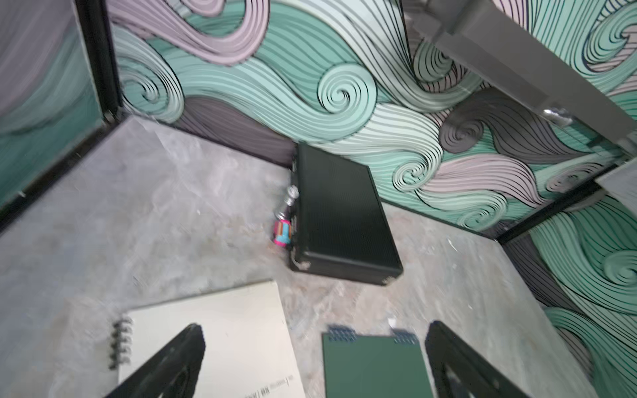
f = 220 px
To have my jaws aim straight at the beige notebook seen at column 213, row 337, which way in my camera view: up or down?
Going by the hand-eye camera, the hand must shift toward the beige notebook seen at column 213, row 337 down.
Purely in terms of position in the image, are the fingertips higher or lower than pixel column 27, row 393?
The fingertips are higher in the image.
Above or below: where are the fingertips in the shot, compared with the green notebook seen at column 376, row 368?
The fingertips appear above the green notebook seen at column 376, row 368 in the shot.
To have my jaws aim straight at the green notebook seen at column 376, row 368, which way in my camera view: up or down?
Going by the hand-eye camera, the hand must shift toward the green notebook seen at column 376, row 368 down.
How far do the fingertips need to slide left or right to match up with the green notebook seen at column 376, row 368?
Taken left-right from the claw, the green notebook seen at column 376, row 368 is located 9.2 centimetres right.
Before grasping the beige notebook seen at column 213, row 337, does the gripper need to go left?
yes
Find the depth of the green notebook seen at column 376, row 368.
From the viewpoint of this photo, the green notebook seen at column 376, row 368 is 33.3 centimetres away.
